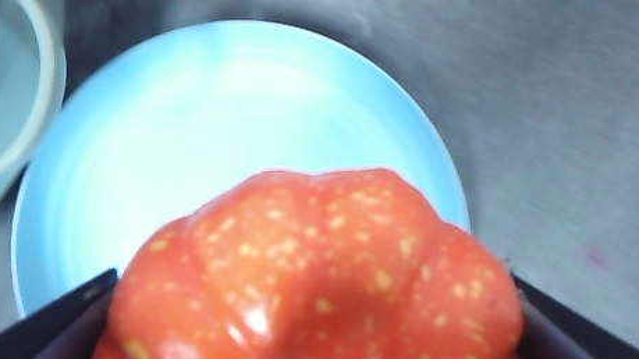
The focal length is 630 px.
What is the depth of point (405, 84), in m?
0.31
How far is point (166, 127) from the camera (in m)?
0.30
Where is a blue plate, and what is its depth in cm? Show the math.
Position in the image: (208, 105)
Endpoints: (21, 187), (421, 110)
Apparent size = √((421 − 21)² + (187 − 110)²) = 407 px
Physical size ≈ 18.0 cm
Depth = focal length × physical size ÷ apparent size = 630 × 18.0 ÷ 407 = 27.9 cm
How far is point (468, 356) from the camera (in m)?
0.09
